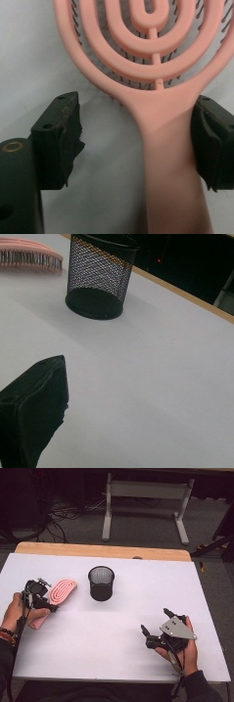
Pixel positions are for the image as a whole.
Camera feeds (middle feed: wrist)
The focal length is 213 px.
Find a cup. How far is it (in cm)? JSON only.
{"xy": [99, 275], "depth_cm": 24.8}
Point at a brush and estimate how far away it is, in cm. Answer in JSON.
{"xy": [17, 253], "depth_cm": 32.1}
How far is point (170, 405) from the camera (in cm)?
20.4
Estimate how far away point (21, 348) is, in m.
0.208
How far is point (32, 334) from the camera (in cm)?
22.7
